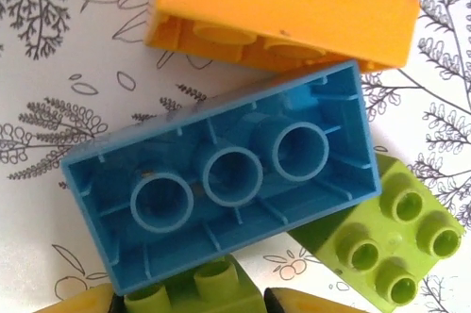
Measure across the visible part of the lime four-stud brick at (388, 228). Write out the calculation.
True span: about 3.1 cm
Edges: (340, 277), (428, 189)
Span in pixels = sqrt((428 - 340)^2 + (277 - 189)^2) = 124 px
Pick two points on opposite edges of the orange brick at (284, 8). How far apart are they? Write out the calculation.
True span: about 4.7 cm
Edges: (154, 8), (418, 8)
Span in pixels = 418 - 154 = 264 px
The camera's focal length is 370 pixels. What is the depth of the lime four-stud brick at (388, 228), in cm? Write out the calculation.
Depth = focal length * true span / span in pixels = 370 * 3.1 / 124 = 9.2 cm
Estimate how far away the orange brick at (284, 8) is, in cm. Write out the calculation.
Depth = focal length * true span / span in pixels = 370 * 4.7 / 264 = 6.6 cm
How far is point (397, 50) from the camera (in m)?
0.067
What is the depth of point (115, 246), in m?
0.082
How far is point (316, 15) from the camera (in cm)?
6.3
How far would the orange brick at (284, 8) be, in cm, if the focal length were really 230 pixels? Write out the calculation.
Depth = focal length * true span / span in pixels = 230 * 4.7 / 264 = 4.1 cm
